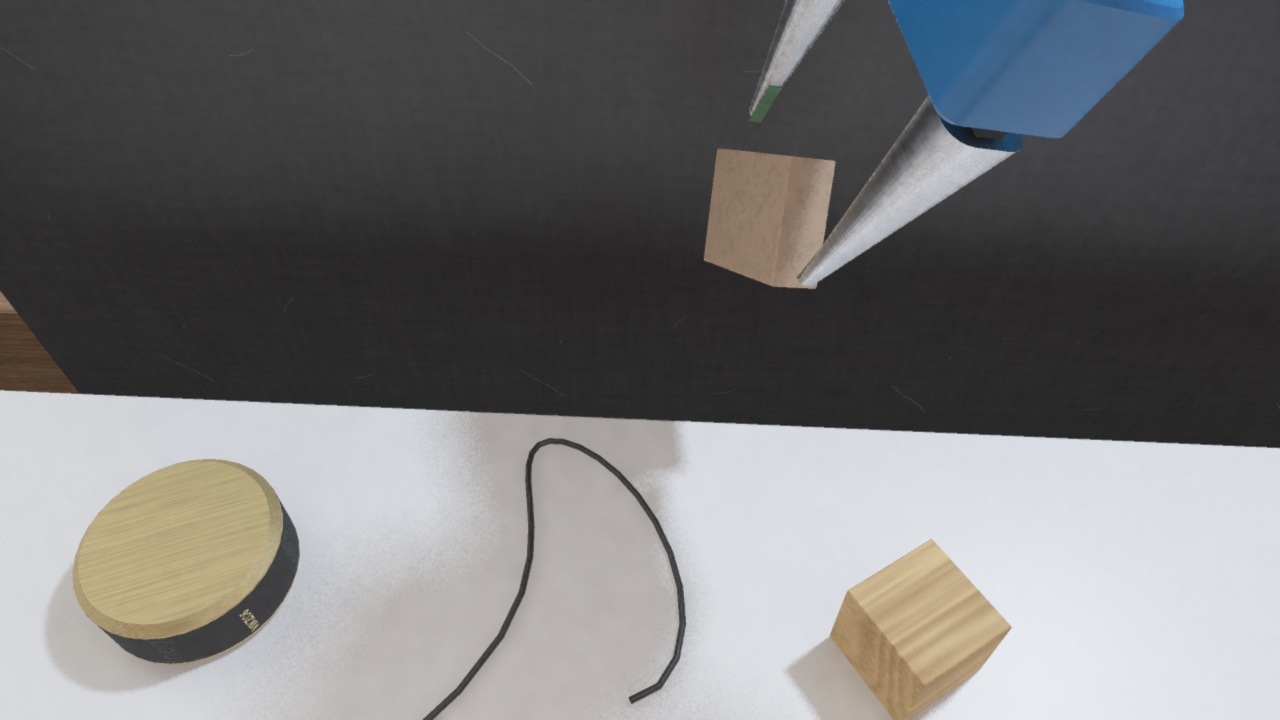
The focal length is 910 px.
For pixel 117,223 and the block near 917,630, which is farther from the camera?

Pixel 117,223

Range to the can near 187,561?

37.8 cm

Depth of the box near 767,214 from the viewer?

38.3 cm

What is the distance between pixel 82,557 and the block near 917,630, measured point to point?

34.1 cm

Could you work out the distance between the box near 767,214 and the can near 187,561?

28.1 cm

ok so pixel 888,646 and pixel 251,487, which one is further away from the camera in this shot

Pixel 251,487

